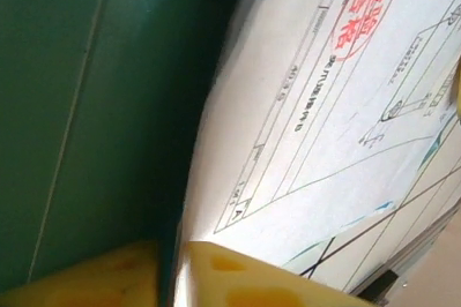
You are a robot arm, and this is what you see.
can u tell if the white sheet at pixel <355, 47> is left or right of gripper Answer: Right
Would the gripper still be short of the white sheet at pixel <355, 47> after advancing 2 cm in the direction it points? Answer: Yep
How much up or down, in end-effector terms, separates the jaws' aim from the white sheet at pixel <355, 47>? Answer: 3.4 cm up
